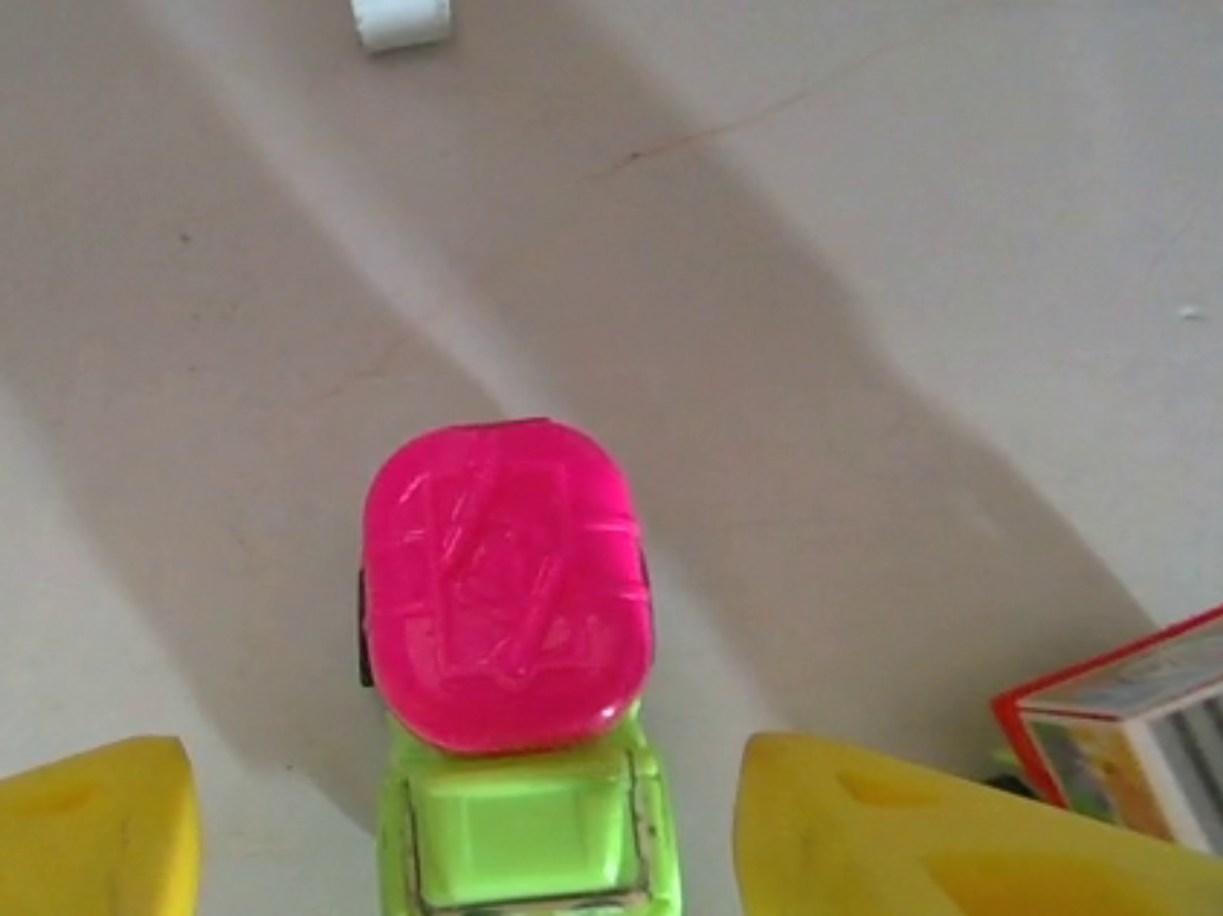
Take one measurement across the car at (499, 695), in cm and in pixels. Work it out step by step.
Real size ~ 2.2 cm
Opposite edges: (386, 706), (643, 682)
Size in pixels = sqrt((643 - 386)**2 + (706 - 682)**2) = 258 px
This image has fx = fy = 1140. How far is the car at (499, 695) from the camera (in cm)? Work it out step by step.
Depth = focal length * real size / size in pixels = 1140 * 2.2 / 258 = 9.7 cm
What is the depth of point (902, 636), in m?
0.128
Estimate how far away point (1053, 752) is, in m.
0.103
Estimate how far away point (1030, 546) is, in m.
0.130
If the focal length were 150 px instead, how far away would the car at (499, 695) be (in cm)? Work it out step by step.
Depth = focal length * real size / size in pixels = 150 * 2.2 / 258 = 1.3 cm
